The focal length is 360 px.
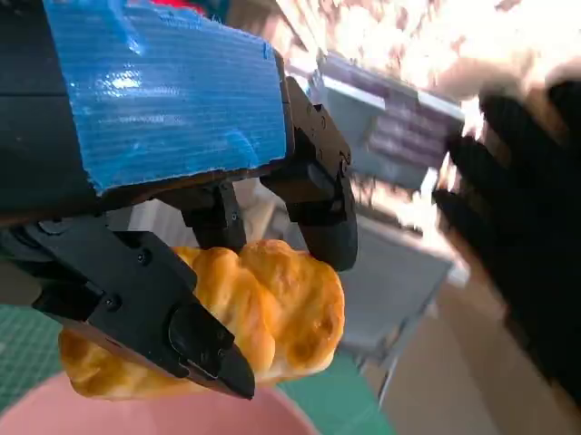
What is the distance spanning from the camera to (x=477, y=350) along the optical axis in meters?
2.421

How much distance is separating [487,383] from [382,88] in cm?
184.9

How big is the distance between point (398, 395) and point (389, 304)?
3.033 feet

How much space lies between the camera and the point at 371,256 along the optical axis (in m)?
0.964

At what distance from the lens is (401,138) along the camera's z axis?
3.942ft

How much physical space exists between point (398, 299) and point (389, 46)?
4.422 m

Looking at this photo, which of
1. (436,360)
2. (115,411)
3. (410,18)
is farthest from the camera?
(410,18)

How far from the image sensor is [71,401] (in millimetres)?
214

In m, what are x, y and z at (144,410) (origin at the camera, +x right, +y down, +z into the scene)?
(-0.105, 0.139, 0.256)

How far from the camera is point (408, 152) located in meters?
1.220

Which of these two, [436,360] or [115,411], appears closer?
[115,411]

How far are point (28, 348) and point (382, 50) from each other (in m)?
5.031

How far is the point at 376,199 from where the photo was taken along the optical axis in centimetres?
145.1

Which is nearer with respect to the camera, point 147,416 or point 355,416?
point 147,416

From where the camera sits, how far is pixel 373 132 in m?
1.190

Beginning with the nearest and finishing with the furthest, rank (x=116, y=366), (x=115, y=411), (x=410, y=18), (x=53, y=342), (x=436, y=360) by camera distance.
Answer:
(x=116, y=366)
(x=115, y=411)
(x=53, y=342)
(x=436, y=360)
(x=410, y=18)

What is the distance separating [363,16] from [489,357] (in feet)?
13.633

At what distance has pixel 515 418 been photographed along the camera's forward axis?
1828 millimetres

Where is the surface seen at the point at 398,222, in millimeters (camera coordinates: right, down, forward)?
(381, 10, 1237)

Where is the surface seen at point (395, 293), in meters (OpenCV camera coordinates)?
(0.292, 0.203, 0.981)

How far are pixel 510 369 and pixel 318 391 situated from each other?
2511mm

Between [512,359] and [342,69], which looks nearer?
[342,69]

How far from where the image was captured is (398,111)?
1169mm
